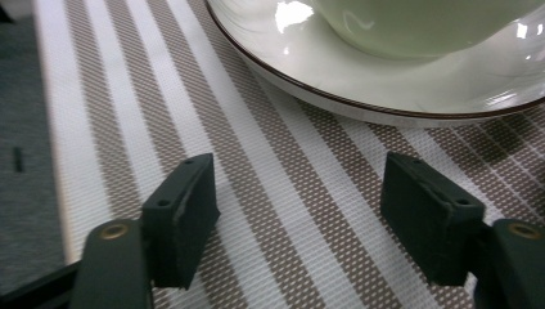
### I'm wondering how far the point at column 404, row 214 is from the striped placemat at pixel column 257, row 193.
5.5 cm

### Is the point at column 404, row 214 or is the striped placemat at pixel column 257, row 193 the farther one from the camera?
the striped placemat at pixel column 257, row 193

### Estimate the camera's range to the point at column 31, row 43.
112.0 cm

